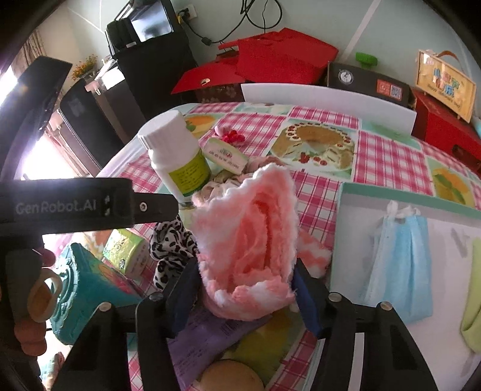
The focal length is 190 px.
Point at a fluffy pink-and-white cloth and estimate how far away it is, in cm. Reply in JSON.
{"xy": [249, 241], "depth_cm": 11.6}
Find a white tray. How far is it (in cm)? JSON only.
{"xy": [346, 241], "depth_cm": 14.4}
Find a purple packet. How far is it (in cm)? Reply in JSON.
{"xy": [207, 337], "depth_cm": 11.3}
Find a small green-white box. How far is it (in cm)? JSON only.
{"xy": [225, 154], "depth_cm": 18.1}
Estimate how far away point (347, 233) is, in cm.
14.8
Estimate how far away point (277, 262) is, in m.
0.111
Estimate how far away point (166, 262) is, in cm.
11.6
